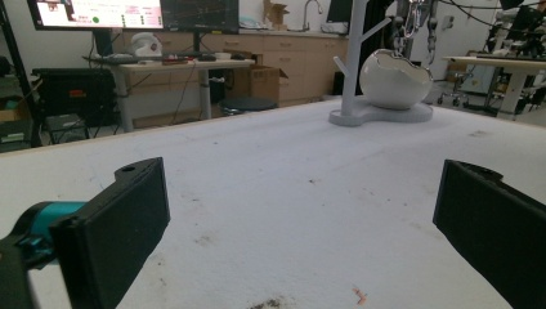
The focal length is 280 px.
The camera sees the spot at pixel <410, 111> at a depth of 20.9 inches.
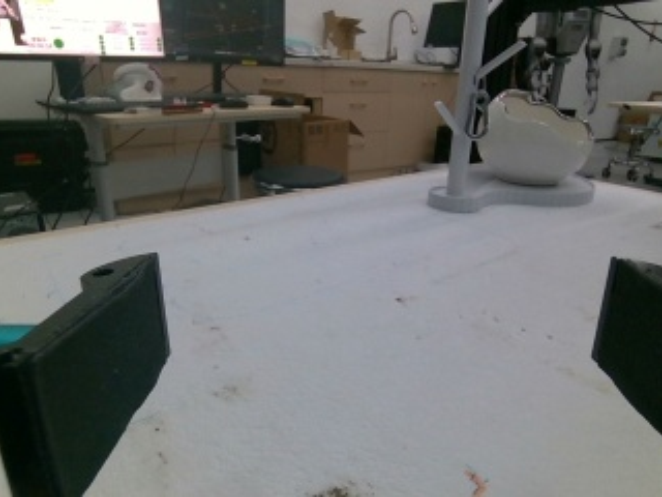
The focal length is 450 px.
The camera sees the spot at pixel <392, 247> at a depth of 14.6 inches.
